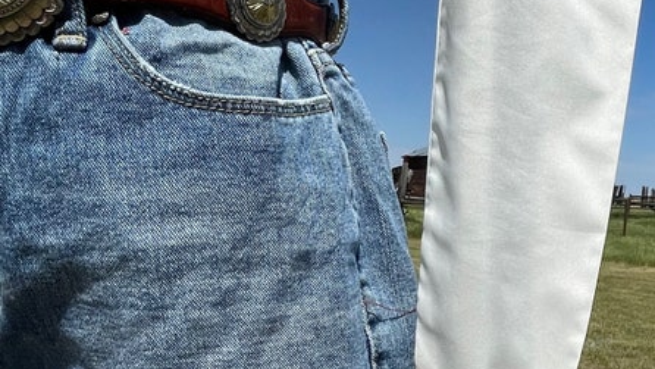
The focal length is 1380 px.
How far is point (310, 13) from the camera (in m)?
0.73
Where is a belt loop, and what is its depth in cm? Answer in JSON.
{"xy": [74, 0], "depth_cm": 65.9}
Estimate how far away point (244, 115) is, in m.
0.67
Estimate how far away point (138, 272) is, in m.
0.67
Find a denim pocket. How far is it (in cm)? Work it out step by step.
Location: (212, 66)
Edge pixels: (94, 31), (326, 96)
Apparent size = sqrt((326 - 94)^2 + (96 - 31)^2) = 241 px
Physical size ≈ 11.8 cm
Depth = focal length * physical size / apparent size = 1380 * 11.8 / 241 = 67.6 cm
